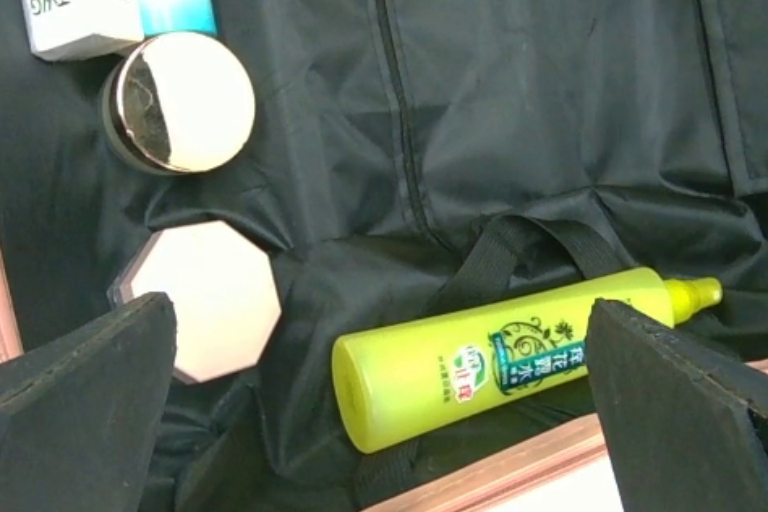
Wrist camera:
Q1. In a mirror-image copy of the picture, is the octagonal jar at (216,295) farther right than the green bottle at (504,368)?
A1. yes

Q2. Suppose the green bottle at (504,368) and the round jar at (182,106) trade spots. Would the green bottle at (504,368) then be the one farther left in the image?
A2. yes

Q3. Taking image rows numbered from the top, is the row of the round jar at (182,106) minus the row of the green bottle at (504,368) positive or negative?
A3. negative

